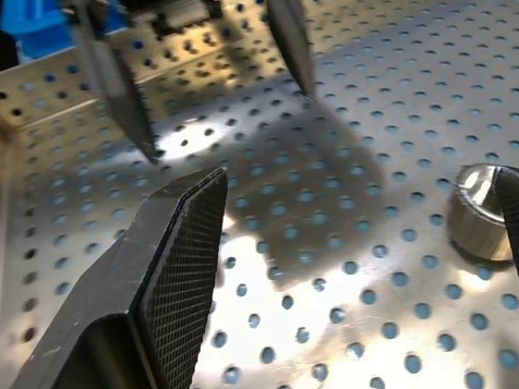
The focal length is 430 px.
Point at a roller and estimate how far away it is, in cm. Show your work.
Pixel: (480, 206)
Edges: (469, 167), (482, 259)
Size in pixels = √((482 − 469)² + (259 − 167)²) = 93 px
Physical size ≈ 3.7 cm
Distance = focal length × physical size ÷ size in pixels = 430 × 3.7 ÷ 93 = 17.1 cm
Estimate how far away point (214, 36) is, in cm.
30.6
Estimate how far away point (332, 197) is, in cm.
21.0
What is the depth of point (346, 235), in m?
0.194
